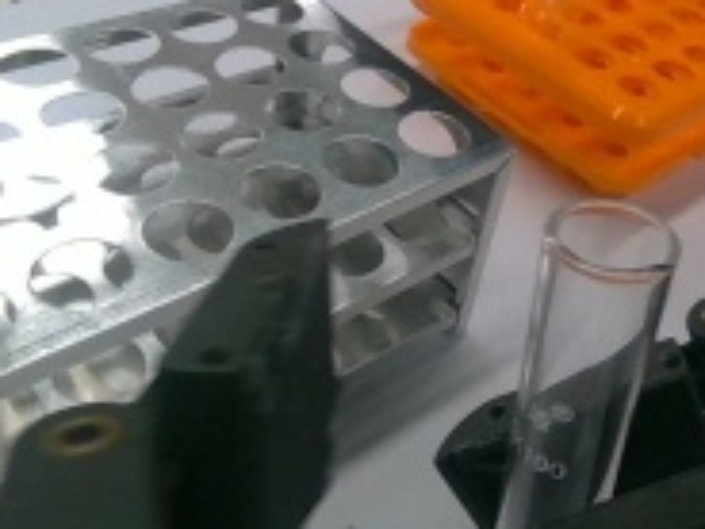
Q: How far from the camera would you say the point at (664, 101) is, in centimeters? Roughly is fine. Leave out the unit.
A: 29
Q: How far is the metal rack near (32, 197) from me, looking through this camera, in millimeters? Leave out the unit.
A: 182
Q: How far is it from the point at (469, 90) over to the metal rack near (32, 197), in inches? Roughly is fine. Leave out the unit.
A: 8
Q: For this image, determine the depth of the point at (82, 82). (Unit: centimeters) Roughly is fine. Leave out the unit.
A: 21
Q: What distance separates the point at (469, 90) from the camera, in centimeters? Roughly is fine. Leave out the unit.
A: 34
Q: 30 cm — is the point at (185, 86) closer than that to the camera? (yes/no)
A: yes
